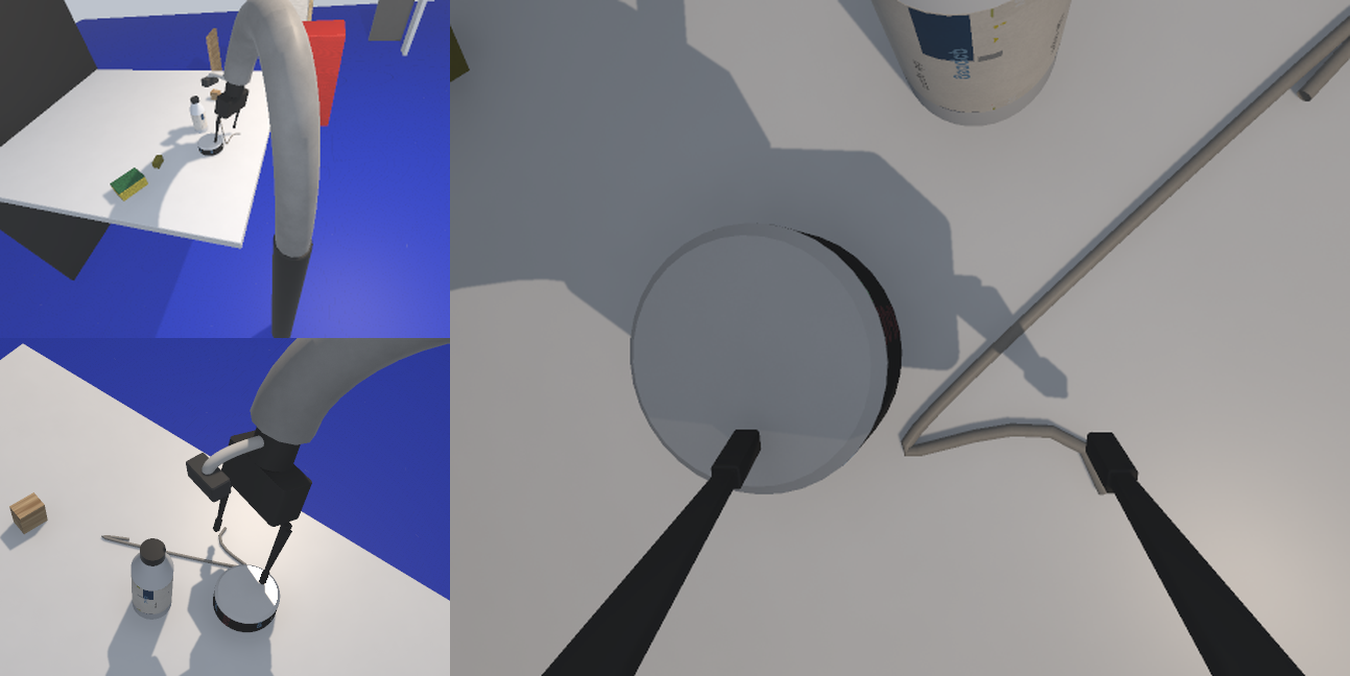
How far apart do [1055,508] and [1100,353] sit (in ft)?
0.183

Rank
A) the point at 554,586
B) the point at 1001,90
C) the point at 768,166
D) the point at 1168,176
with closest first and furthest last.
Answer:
the point at 1001,90 < the point at 1168,176 < the point at 768,166 < the point at 554,586

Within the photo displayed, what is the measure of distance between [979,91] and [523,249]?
0.606 feet

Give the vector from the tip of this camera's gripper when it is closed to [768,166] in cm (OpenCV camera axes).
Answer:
(-5.3, -9.2, 3.1)

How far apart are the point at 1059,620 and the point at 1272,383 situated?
4.20 inches

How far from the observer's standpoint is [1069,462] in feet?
0.625

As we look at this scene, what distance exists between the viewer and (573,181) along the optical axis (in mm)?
212

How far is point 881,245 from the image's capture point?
0.638 feet

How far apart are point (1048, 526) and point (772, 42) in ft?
0.636

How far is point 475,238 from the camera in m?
0.222

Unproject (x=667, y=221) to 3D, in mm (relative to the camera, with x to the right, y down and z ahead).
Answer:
(-87, -43, 207)

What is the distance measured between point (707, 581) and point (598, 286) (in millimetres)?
122

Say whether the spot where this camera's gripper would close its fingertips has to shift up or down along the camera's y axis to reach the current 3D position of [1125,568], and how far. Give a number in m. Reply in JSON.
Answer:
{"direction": "down", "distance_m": 0.048}

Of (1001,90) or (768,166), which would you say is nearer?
(1001,90)

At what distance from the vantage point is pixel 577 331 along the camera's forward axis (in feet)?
0.716

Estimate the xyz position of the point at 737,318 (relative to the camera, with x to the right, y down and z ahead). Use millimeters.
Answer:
(-49, -6, 169)

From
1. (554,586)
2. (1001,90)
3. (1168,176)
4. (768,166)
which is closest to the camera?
(1001,90)

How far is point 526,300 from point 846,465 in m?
0.143

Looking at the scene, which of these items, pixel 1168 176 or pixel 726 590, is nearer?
pixel 1168 176

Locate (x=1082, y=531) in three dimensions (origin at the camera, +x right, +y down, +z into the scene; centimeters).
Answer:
(6.3, 6.7, 19.2)

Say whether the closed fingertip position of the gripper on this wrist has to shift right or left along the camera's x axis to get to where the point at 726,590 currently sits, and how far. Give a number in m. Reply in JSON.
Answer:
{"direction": "left", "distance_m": 0.074}

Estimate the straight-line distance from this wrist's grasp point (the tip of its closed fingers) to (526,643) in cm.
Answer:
20.3

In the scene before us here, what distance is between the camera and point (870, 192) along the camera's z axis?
193 mm

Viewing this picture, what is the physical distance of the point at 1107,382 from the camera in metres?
0.186

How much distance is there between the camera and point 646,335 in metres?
0.174

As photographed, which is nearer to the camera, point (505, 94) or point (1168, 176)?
point (1168, 176)

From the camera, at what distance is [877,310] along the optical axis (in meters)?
0.166
